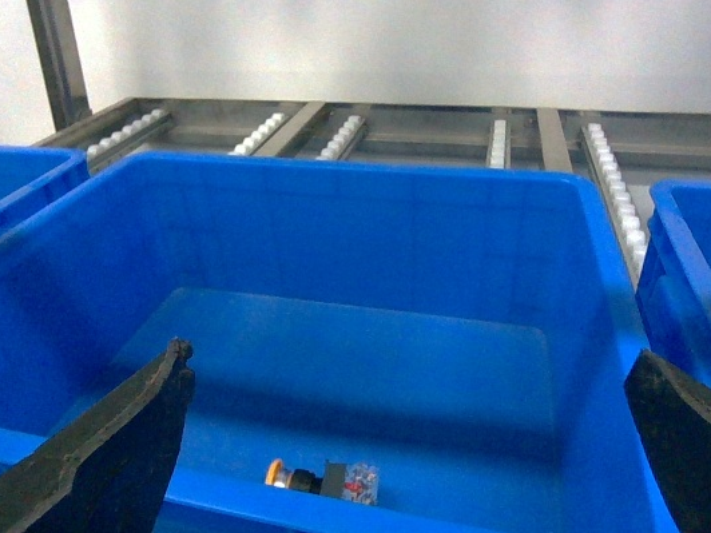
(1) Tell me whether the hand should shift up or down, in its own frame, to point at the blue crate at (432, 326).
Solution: Down.
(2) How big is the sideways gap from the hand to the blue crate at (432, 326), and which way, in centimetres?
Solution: Right: 5.8cm.
